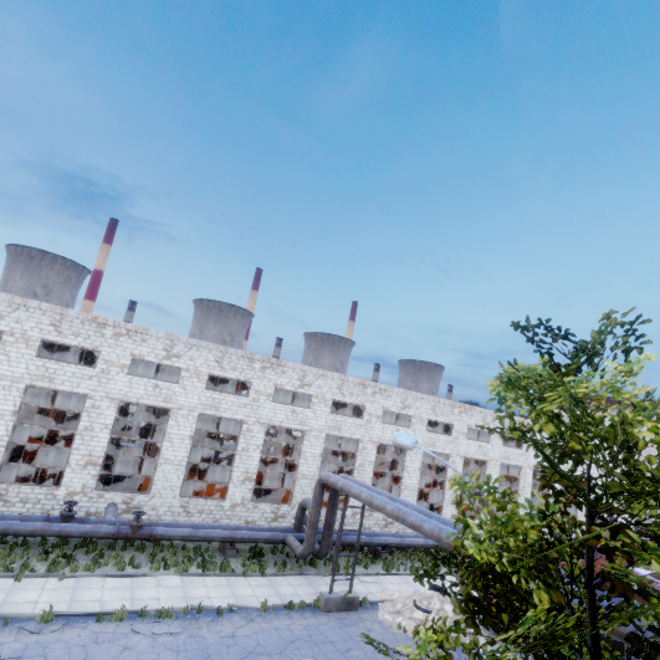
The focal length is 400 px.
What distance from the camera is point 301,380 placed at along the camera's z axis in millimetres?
28222

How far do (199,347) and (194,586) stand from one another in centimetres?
1335

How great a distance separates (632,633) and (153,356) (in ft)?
80.2

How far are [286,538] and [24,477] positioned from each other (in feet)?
55.1

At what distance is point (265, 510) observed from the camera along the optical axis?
26007 millimetres

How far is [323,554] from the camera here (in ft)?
65.9

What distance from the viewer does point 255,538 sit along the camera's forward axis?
21.2m

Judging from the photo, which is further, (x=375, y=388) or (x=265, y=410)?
(x=375, y=388)

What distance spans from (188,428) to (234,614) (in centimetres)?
1181

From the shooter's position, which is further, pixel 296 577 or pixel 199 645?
pixel 296 577

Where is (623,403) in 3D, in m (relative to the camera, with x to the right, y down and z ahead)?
(3.72, 0.96, 4.91)

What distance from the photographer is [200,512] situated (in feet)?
79.8

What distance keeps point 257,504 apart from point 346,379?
10403mm

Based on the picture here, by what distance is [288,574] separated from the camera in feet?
64.5

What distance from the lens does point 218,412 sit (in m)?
25.5

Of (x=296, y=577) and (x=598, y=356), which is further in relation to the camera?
(x=296, y=577)

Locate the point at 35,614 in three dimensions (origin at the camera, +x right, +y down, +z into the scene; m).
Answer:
(-9.64, 9.40, 12.89)

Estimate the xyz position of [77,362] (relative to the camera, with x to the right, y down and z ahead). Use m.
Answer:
(-23.85, 3.29, 38.18)

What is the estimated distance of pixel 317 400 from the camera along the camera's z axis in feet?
93.7

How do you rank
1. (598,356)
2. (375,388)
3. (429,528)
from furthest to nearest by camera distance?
1. (375,388)
2. (429,528)
3. (598,356)

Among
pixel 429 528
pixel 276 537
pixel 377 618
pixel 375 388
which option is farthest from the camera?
pixel 375 388

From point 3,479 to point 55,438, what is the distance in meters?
7.64

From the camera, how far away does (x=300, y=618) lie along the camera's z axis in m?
15.7
